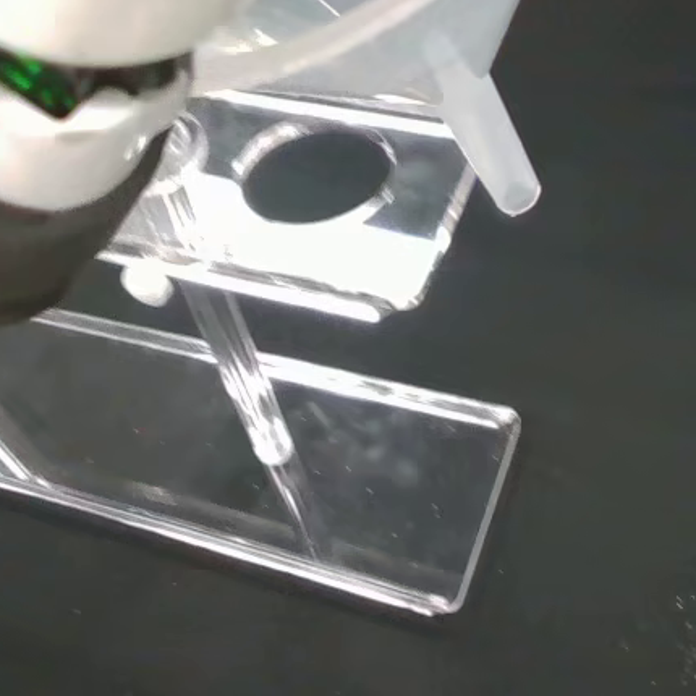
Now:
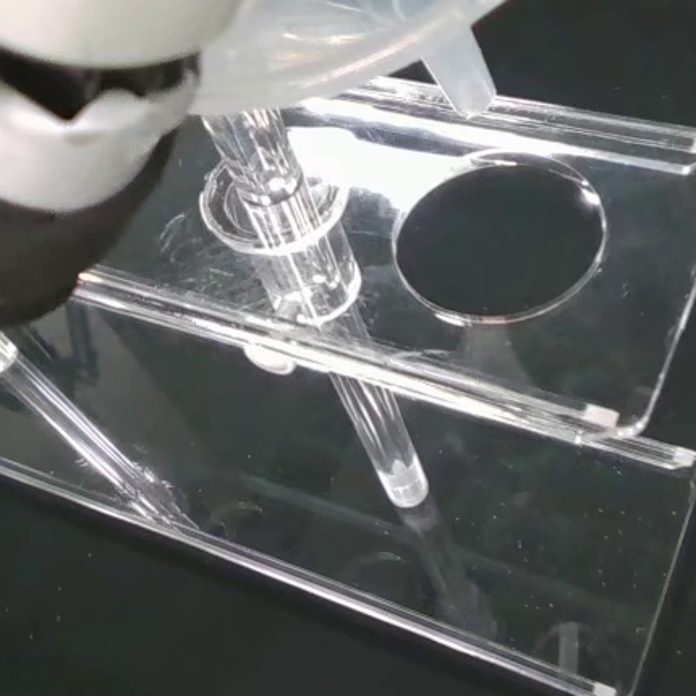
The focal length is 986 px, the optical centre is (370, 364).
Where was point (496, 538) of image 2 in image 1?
[349, 486]
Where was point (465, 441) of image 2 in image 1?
[323, 409]
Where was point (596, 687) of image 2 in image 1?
[431, 599]
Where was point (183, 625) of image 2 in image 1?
[70, 575]
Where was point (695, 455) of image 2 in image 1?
[513, 413]
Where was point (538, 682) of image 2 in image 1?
[382, 602]
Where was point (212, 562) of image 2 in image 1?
[98, 521]
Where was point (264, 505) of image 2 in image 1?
[146, 471]
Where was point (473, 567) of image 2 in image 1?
[329, 511]
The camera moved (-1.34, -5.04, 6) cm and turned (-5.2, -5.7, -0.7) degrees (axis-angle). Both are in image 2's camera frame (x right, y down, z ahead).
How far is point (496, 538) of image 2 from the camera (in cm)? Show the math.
Match in image 1: (349, 486)
Lens distortion: small
Corrected for the turn = (349, 486) rotated by (5.2, 5.7, 0.7) degrees = (446, 396)
Disparity in y = 396 − 538 = -142 px
Pixels from centre = 396 − 364 = 32 px
Depth = (focal length × move down − pixels from centre × move ahead) / disparity = (986 × (-5.04) − 32 × 6) / (-142) = (-4969.44 − 192) / (-142) = -5161.44 / (-142) = 36.3 cm
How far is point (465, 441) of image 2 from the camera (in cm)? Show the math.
Match in image 1: (323, 409)
Lens distortion: small
Corrected for the turn = (323, 409) rotated by (5.2, 5.7, 0.7) degrees = (421, 319)
Disparity in y = 319 − 441 = -122 px
Pixels from centre = 319 − 364 = -45 px
Depth = (focal length × move down − pixels from centre × move ahead) / disparity = (986 × (-5.04) − (-45) × 6) / (-122) = (-4969.44 − (-270)) / (-122) = -4699.44 / (-122) = 38.5 cm
